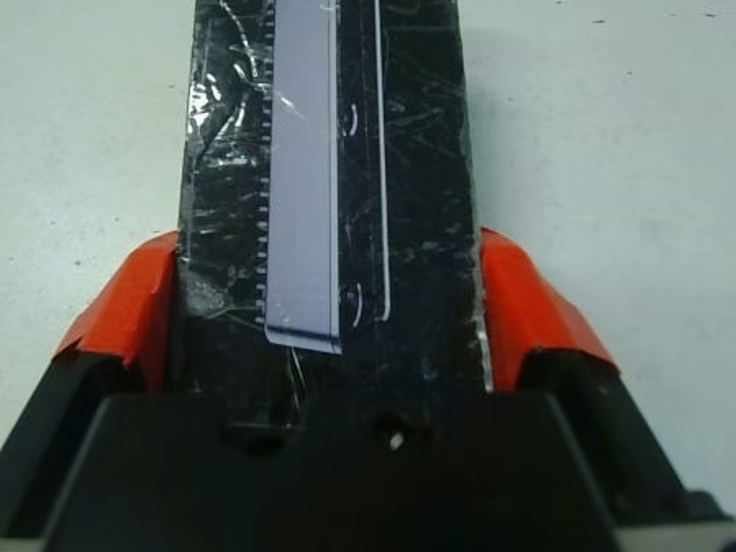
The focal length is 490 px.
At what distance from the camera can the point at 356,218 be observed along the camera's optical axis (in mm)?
101

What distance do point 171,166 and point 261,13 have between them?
47 millimetres

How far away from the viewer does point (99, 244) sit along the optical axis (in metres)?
0.121

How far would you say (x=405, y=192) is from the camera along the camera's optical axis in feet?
0.337

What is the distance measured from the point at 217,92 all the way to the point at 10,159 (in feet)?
0.237

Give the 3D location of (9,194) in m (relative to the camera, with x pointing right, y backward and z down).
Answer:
(-0.097, -0.127, -0.022)

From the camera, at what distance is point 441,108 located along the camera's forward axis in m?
0.108

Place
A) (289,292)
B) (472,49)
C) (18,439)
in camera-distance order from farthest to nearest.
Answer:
(472,49), (289,292), (18,439)

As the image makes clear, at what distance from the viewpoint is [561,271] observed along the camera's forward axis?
0.396 feet

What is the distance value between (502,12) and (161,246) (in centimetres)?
13.2

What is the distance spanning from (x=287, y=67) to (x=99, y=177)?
0.063 m

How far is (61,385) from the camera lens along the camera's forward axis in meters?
0.071

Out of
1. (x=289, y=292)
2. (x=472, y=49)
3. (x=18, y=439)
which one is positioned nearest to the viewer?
(x=18, y=439)

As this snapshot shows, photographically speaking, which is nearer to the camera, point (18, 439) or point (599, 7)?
point (18, 439)

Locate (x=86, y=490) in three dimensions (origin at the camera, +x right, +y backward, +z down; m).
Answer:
(-0.028, -0.047, 0.022)

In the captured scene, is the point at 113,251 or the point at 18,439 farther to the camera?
the point at 113,251

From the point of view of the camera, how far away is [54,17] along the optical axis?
0.160m

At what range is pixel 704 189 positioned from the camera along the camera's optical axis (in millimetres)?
133

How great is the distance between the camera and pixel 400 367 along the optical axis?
0.304 feet

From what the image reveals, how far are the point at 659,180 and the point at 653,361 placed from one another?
0.165ft

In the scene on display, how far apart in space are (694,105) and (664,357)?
0.079 m

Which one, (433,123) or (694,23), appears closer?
(433,123)

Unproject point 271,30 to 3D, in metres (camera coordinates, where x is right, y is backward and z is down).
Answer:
(-0.022, -0.111, -0.056)
